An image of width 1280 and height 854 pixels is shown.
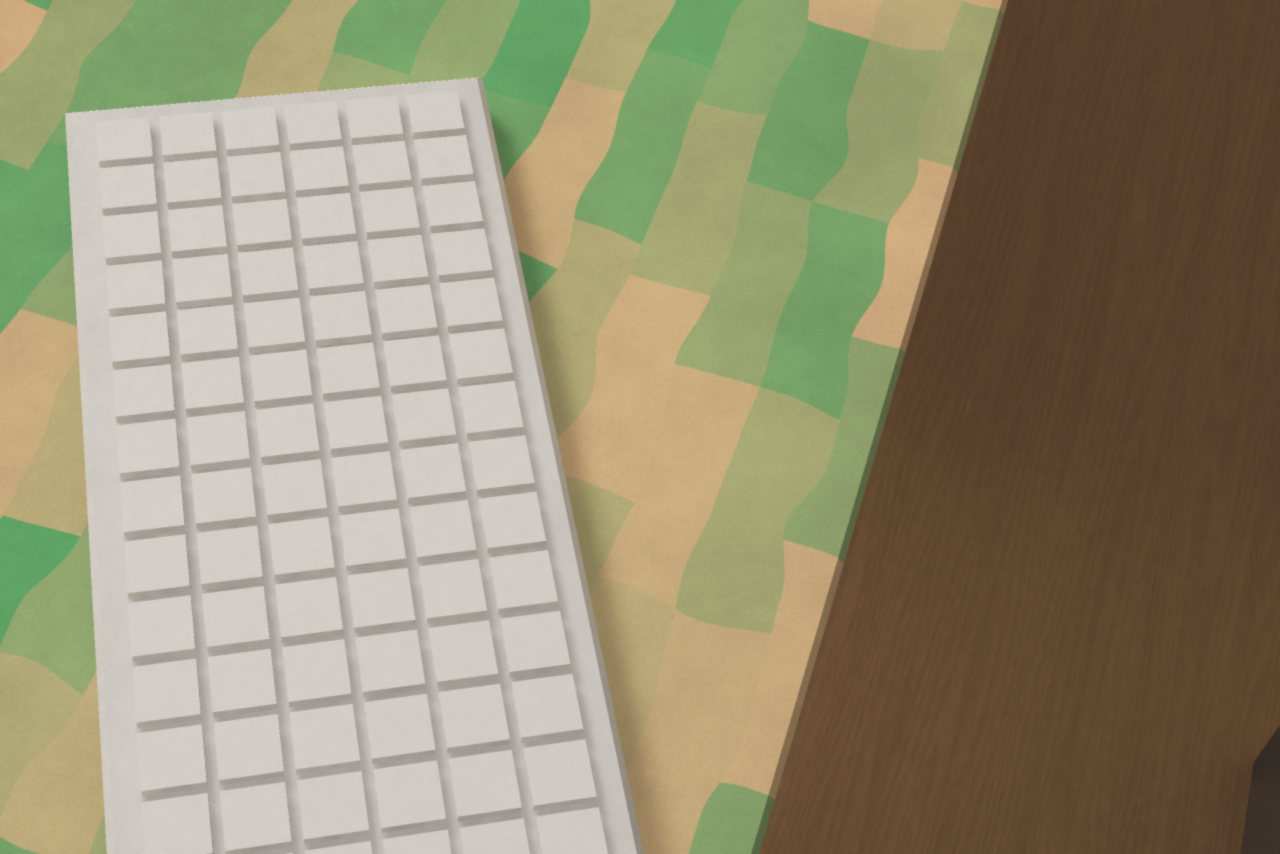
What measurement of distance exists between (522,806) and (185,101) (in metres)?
0.273

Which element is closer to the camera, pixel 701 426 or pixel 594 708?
pixel 594 708

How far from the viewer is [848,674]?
1.392m

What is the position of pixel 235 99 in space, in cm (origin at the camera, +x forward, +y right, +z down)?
(65.6, -12.6, -10.2)

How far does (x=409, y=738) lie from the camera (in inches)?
20.97

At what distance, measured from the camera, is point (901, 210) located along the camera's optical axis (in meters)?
0.670

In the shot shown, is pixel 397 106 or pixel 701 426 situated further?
pixel 397 106

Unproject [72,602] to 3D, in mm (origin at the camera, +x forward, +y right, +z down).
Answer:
(567, -153, 47)

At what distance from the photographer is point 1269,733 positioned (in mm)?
1391

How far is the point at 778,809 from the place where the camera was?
133.2 centimetres

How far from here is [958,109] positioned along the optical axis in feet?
2.288

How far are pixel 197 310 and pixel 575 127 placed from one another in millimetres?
145

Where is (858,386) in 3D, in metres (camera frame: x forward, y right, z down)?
(0.628, 0.065, -0.012)

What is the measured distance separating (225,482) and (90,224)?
0.341 ft

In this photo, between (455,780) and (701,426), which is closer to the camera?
(455,780)

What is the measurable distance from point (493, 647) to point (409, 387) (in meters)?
0.088

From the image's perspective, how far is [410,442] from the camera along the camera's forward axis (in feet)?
1.922

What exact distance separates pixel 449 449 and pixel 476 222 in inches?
3.27

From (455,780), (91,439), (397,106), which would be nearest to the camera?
(455,780)

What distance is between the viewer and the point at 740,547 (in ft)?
1.945

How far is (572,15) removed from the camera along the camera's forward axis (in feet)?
2.324

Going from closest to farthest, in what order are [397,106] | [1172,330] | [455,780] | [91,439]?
1. [455,780]
2. [91,439]
3. [397,106]
4. [1172,330]

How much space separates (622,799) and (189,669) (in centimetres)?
11.6
